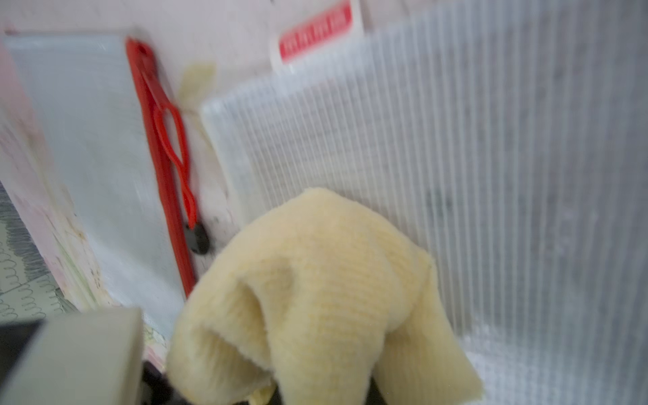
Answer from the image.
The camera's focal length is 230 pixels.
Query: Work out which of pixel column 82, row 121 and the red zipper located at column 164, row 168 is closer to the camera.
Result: The red zipper located at column 164, row 168
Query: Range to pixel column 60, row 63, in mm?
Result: 142 mm
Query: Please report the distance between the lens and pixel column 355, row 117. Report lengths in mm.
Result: 73 mm
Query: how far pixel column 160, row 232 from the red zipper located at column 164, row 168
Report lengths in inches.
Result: 2.2 in
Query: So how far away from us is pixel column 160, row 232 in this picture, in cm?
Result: 15.7 cm
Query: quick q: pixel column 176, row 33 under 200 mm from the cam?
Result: Yes
